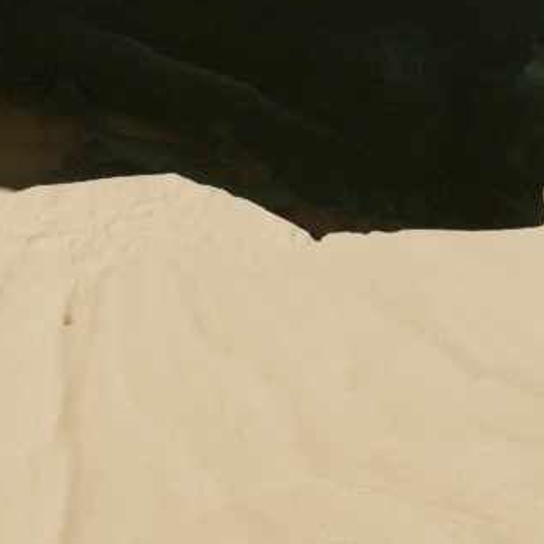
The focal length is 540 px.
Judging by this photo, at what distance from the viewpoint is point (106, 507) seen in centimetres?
527

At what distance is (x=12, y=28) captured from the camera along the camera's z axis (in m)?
23.4

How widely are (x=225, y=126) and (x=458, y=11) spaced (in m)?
13.6

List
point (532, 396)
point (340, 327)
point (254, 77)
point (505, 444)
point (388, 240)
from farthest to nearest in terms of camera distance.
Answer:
1. point (254, 77)
2. point (388, 240)
3. point (340, 327)
4. point (532, 396)
5. point (505, 444)

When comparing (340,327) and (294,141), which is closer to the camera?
(340,327)

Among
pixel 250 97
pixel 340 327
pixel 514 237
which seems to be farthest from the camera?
pixel 250 97

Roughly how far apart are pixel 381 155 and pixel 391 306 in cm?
2359

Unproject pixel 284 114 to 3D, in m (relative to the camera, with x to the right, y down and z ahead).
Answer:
(0.72, -8.39, 28.23)

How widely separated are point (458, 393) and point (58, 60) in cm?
2492

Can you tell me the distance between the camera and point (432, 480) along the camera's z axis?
13.2 ft

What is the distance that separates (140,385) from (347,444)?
292 cm

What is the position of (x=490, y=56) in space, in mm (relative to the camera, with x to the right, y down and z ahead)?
(12774, -12537, 28666)

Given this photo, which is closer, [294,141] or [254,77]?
[254,77]

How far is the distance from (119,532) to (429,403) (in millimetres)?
2798

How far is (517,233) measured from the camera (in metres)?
8.13

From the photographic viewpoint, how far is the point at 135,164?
2629 cm

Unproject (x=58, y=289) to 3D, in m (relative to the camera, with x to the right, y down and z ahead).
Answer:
(-3.43, 0.17, 10.08)

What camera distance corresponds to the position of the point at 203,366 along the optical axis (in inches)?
286

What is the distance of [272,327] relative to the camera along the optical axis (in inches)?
298

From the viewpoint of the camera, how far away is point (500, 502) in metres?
3.31

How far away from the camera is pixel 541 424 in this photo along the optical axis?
4379 millimetres

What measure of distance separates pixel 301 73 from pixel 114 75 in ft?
28.8
